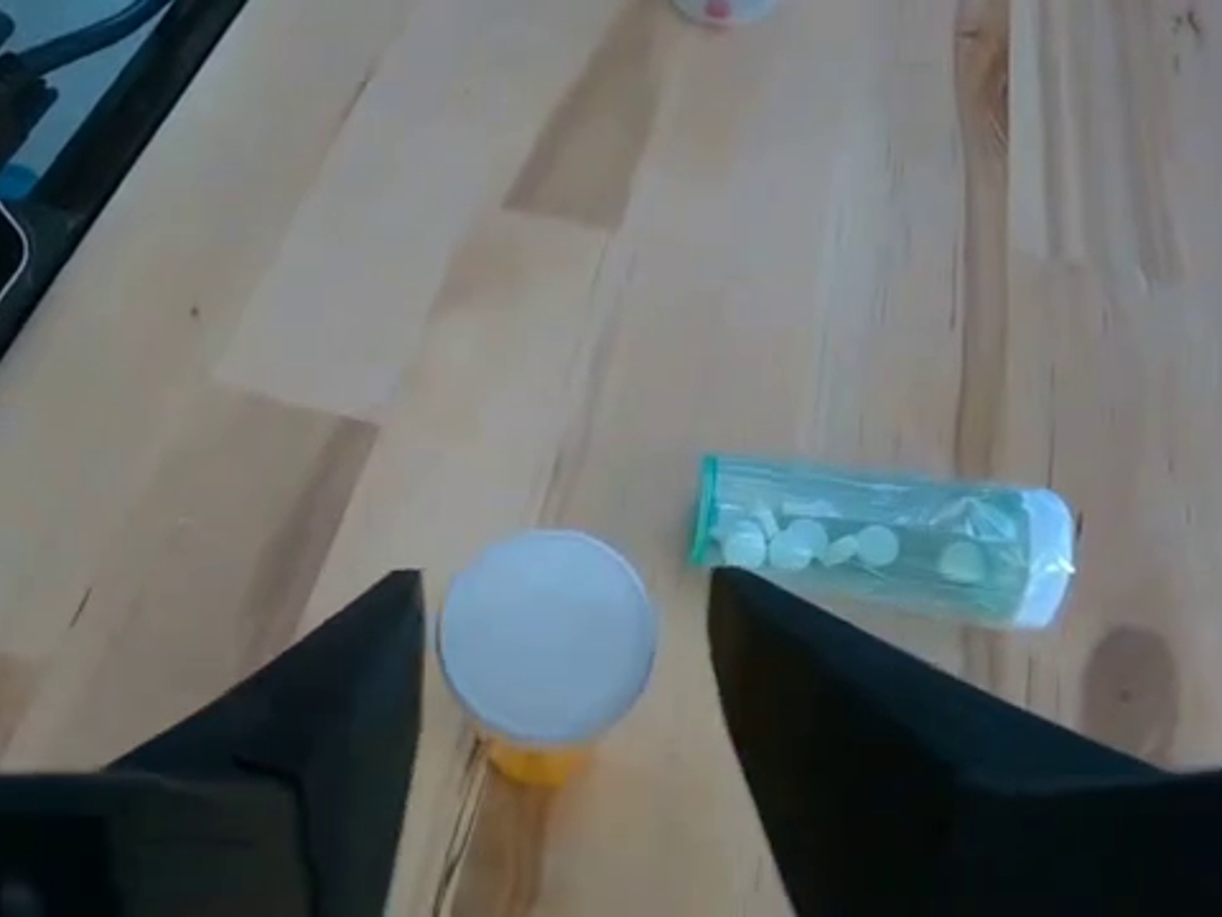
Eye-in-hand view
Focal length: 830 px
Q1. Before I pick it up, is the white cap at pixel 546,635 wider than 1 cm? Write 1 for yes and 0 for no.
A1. 1

